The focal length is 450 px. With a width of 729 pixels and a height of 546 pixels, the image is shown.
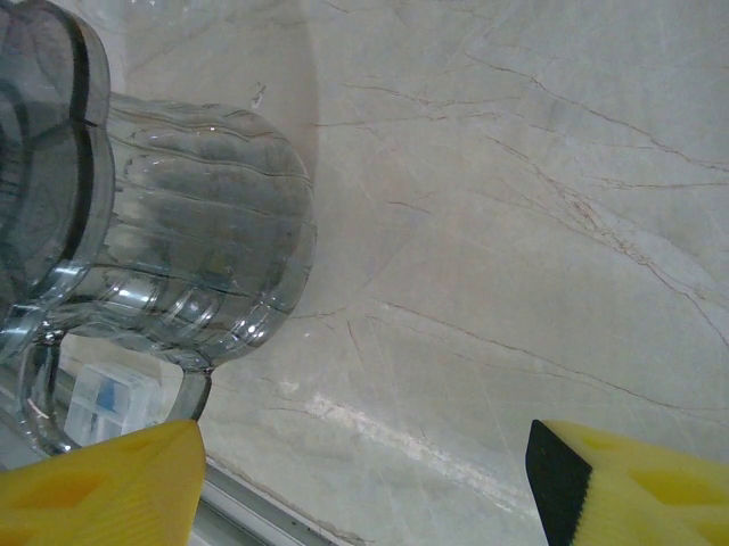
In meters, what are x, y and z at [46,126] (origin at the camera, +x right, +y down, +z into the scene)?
(-0.070, -0.033, 0.099)

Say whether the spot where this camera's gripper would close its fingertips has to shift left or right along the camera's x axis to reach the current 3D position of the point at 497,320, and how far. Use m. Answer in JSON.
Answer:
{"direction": "right", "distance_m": 0.046}

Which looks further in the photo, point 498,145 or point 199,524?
point 199,524

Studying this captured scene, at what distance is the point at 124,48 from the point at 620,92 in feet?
0.810

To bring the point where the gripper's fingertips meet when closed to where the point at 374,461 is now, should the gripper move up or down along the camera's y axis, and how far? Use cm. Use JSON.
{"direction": "down", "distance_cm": 3.6}

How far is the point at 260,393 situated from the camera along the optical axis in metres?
0.193

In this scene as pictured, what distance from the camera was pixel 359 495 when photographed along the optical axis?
0.171 m

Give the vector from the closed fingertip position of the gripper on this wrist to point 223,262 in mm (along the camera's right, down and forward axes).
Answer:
(-44, -39, 48)

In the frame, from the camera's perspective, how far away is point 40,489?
67mm

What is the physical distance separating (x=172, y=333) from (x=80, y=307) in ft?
0.098

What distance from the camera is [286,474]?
0.185 metres

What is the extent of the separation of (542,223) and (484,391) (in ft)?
0.200

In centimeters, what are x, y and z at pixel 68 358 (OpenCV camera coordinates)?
(-16.1, 4.7, 24.6)

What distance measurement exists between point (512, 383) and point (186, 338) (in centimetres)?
10.9

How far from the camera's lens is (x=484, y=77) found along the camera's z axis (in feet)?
0.532

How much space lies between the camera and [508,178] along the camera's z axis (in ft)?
0.513

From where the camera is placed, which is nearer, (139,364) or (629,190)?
(629,190)

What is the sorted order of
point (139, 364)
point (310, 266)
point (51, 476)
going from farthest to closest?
point (139, 364), point (310, 266), point (51, 476)

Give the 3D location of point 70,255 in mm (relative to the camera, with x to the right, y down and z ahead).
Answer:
(-63, -4, 96)

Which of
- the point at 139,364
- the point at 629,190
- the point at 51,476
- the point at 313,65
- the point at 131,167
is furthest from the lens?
the point at 139,364

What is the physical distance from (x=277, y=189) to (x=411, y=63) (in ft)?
0.243

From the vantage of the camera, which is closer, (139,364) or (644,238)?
(644,238)

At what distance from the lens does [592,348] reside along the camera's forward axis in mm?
142

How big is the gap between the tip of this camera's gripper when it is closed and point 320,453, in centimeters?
9.5

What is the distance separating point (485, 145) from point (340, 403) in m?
0.112

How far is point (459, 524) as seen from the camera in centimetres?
15.5

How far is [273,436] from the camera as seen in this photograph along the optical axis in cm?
18.9
